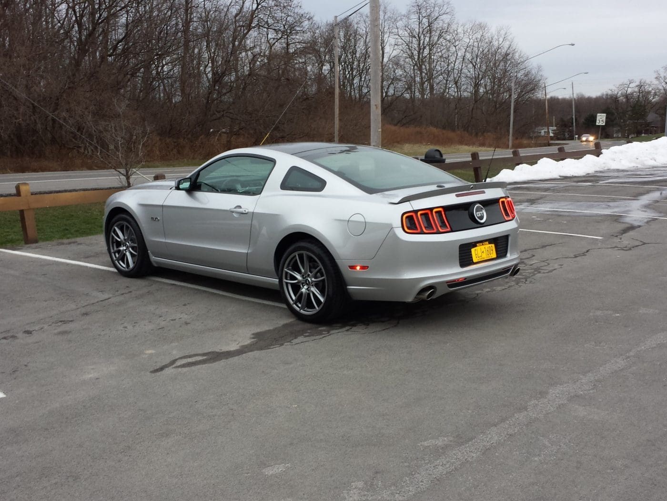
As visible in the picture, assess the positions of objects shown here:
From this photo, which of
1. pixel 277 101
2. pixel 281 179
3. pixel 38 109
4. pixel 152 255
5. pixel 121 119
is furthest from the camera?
pixel 277 101

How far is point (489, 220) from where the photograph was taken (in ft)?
20.4

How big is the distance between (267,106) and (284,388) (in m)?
35.6

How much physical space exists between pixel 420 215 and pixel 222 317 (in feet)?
6.88

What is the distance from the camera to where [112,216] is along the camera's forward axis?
848cm

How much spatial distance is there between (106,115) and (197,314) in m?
27.0

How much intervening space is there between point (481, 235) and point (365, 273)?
41.9 inches

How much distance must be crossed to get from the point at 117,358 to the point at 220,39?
36967mm

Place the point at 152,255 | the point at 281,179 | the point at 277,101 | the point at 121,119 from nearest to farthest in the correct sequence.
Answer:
the point at 281,179, the point at 152,255, the point at 121,119, the point at 277,101

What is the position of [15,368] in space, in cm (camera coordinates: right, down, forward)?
(-237, 88, 526)

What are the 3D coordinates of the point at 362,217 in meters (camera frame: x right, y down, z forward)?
(0.24, -0.27, 5.82)

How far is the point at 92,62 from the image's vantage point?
3409cm

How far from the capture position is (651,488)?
327 cm

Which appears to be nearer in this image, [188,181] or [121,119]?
[188,181]

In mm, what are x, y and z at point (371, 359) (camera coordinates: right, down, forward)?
(283, 801, 5227)

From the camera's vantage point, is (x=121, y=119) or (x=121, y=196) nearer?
(x=121, y=196)

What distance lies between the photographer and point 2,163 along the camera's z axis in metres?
28.5

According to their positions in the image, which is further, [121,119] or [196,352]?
[121,119]

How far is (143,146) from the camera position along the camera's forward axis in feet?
105

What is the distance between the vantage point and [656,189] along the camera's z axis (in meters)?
17.5

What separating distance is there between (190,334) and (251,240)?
114cm

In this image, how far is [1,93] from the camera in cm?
2873

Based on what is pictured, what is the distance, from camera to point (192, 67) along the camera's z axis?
130 ft
